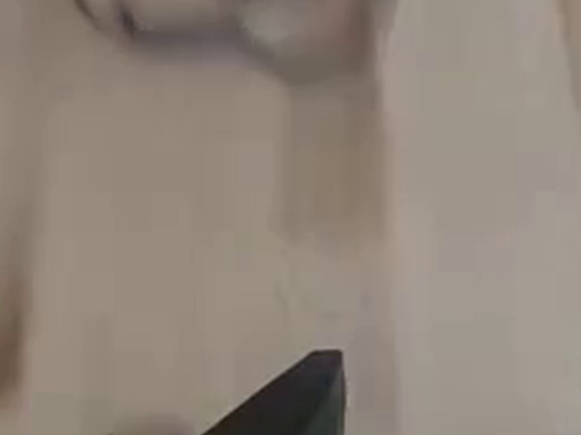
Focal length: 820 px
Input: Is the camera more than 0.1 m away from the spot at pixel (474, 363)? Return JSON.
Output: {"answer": true}
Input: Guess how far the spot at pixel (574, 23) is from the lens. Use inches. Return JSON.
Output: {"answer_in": 7.3}
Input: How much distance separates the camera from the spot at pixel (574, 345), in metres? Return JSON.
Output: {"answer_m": 0.160}
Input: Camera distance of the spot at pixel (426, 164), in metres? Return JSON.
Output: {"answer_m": 0.186}
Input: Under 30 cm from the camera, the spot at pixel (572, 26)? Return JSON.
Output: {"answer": true}
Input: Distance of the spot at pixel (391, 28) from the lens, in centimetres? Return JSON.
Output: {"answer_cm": 20.2}
